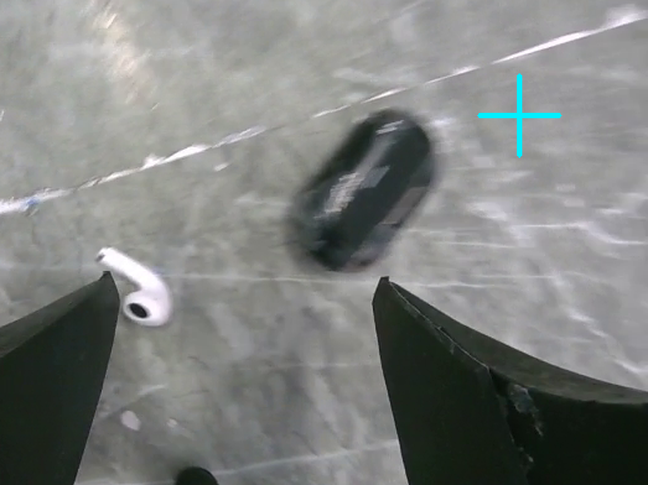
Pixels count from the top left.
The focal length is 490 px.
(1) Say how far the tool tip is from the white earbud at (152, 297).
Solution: Close to 0.040 m.
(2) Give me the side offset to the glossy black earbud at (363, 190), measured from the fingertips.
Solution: Approximately 0.041 m right.
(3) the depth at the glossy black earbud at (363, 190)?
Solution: The glossy black earbud at (363, 190) sits about 0.171 m away.
